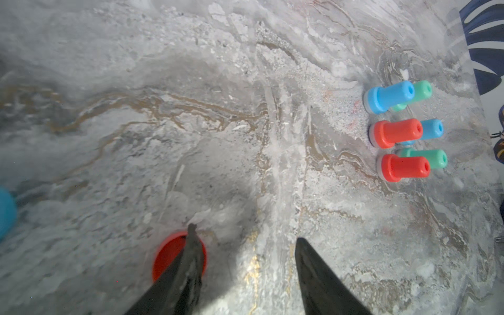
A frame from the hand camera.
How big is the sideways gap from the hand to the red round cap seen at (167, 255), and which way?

About 41 mm left.

